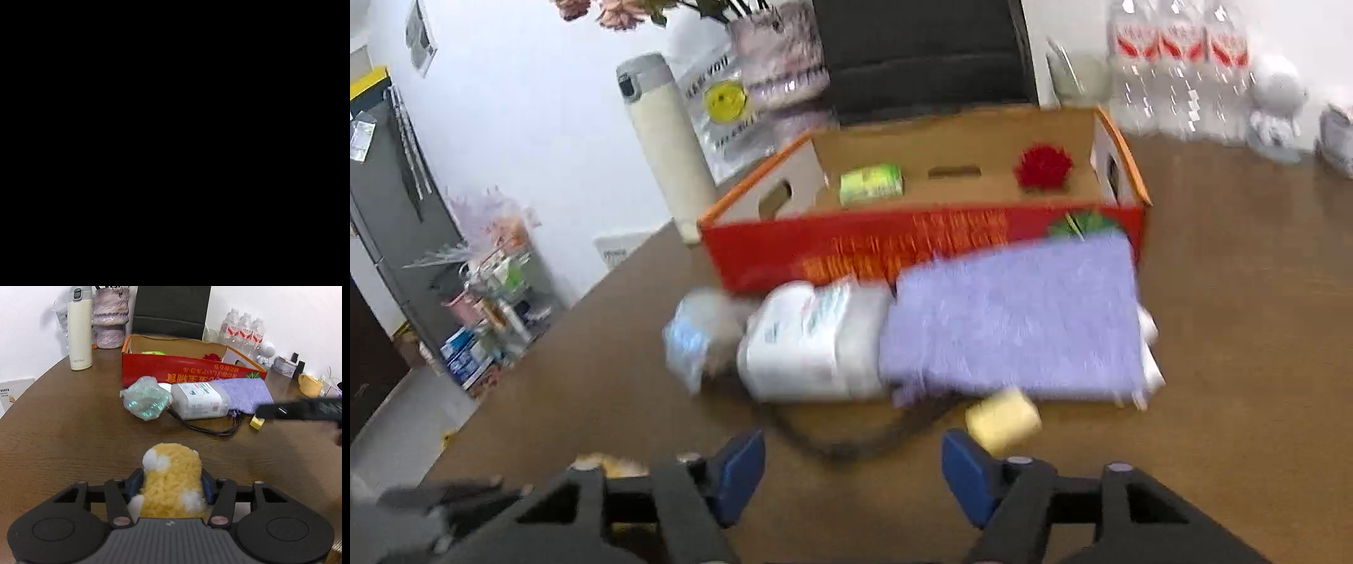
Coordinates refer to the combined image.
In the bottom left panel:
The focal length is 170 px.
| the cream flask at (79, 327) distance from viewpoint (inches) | 12.3 |
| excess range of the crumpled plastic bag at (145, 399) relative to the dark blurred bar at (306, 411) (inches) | 4.8 |
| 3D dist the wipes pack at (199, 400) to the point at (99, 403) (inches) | 6.7 |
